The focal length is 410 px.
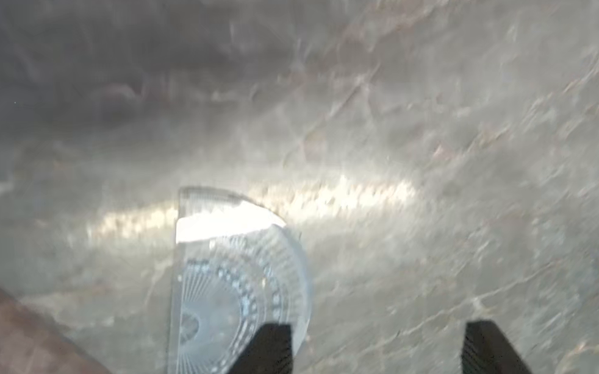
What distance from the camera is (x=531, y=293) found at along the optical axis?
24.4 centimetres

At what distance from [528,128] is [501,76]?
0.116 feet

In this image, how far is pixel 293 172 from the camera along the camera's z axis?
0.171 meters

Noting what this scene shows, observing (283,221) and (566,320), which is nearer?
(283,221)

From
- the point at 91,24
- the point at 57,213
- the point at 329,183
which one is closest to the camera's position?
the point at 91,24

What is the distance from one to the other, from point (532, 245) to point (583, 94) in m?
0.087

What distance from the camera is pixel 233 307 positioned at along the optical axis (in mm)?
187

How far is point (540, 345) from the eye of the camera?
0.265 meters

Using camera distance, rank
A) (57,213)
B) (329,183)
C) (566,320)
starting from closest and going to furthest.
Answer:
(57,213) < (329,183) < (566,320)

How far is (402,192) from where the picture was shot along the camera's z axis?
0.190 m

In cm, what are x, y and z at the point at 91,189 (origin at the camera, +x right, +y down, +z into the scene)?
(-6.8, -0.1, 15.5)

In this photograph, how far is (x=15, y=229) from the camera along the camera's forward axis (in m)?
0.154

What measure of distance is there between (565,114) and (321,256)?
0.491 ft

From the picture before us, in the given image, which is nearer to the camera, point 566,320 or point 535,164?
point 535,164

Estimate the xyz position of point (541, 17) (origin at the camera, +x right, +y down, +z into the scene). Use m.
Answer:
(0.119, -0.077, 0.176)

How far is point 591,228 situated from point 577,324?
6.8 cm

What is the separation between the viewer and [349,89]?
16.4 centimetres

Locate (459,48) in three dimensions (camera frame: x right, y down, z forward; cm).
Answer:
(7.2, -5.8, 17.0)

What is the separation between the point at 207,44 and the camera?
0.145 m

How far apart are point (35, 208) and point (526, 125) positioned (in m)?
0.210

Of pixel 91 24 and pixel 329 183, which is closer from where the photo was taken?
pixel 91 24

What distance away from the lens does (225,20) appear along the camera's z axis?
143 mm

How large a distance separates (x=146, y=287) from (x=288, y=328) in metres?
0.092
